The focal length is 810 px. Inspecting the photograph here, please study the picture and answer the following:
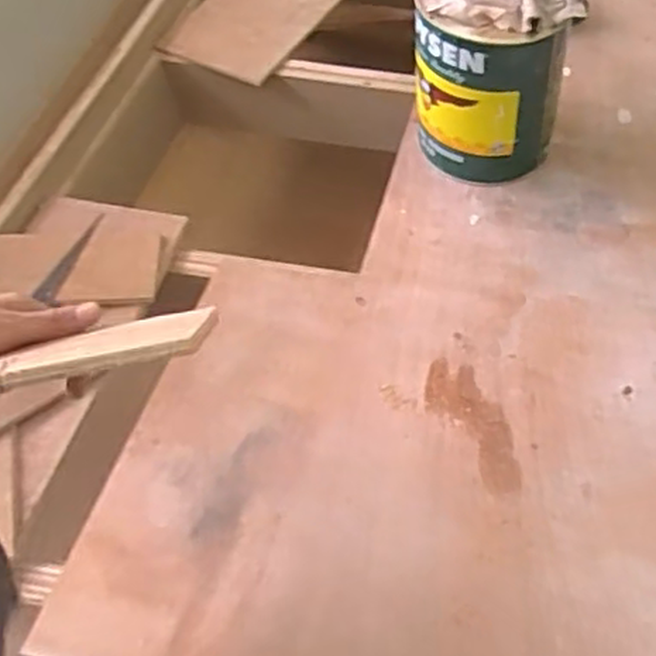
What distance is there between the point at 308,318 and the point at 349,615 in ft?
1.419

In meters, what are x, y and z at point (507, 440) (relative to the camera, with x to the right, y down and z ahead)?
(0.162, 0.100, 0.737)

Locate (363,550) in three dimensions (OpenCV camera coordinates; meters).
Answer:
(0.033, 0.176, 0.699)

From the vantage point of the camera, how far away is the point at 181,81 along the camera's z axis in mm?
1379

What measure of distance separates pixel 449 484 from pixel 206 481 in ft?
1.051

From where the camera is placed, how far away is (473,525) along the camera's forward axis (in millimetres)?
699

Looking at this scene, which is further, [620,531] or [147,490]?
[147,490]

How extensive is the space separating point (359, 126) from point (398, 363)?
70.0 centimetres

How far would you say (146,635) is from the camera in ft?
2.875

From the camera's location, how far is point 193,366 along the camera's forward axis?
101.1cm

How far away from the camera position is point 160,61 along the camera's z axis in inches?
53.12

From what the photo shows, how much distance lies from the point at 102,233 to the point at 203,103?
39.4 centimetres

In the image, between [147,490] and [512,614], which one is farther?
[147,490]

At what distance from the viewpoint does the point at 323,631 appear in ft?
2.190

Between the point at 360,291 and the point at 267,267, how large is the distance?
0.918ft

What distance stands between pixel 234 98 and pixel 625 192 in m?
0.741

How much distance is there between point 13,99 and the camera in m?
2.096

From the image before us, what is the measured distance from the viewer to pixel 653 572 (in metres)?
0.650

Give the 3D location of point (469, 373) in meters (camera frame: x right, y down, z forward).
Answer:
(0.135, 0.041, 0.775)

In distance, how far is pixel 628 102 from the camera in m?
0.958
